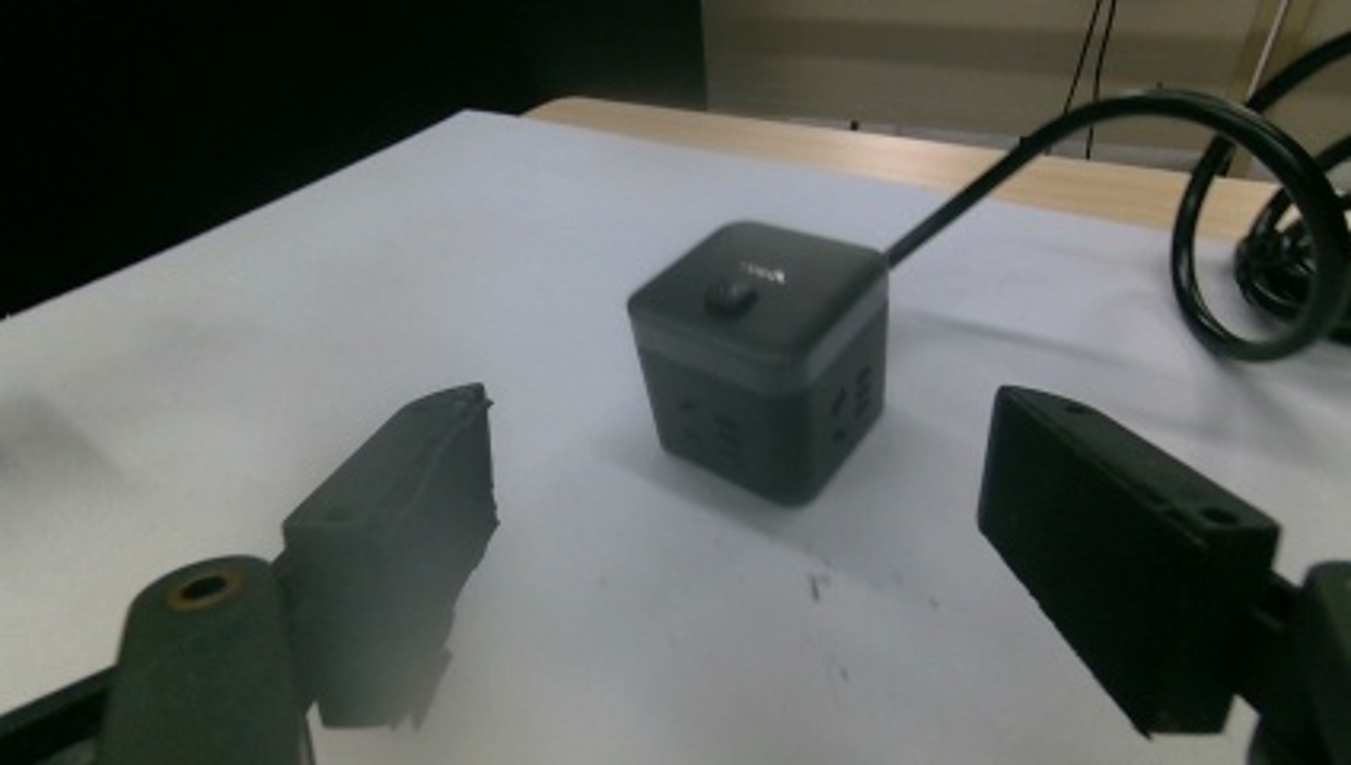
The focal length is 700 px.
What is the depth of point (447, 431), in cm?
8.2
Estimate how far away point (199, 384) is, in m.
0.311
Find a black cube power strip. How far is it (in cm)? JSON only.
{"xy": [756, 320], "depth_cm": 18.3}
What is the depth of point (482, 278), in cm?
34.3
